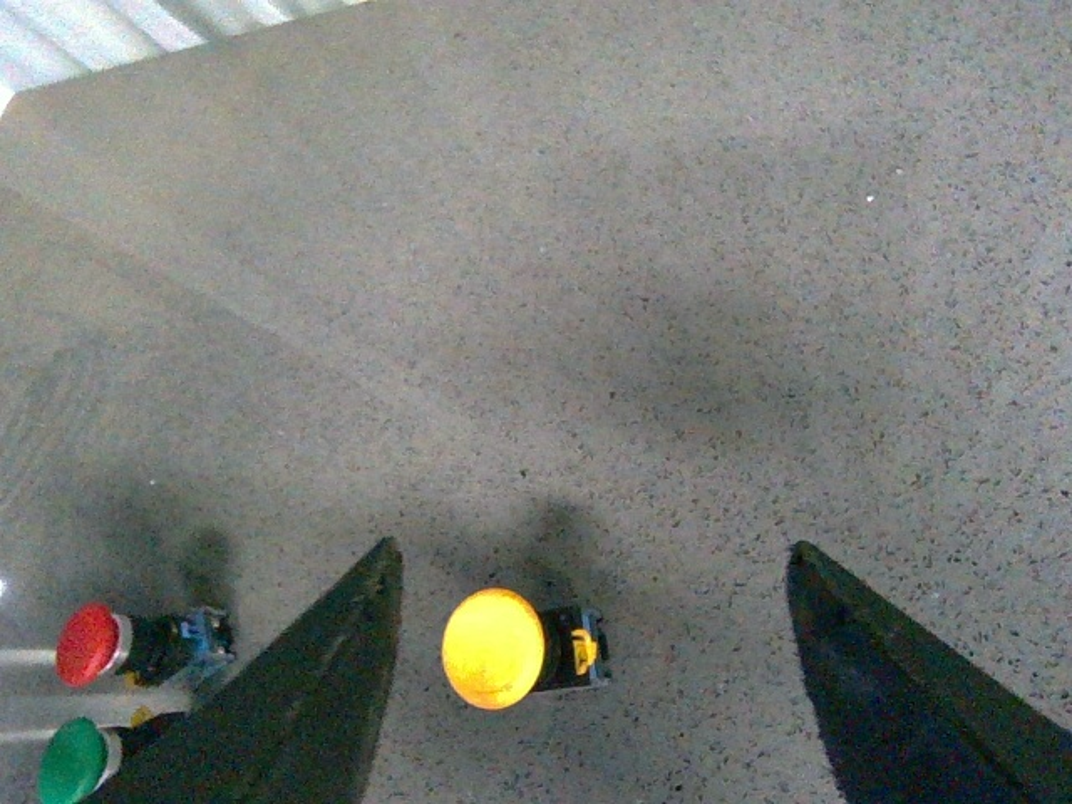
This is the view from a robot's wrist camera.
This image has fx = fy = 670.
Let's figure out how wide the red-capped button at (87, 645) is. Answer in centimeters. 4.1
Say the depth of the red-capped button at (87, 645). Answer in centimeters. 32.5
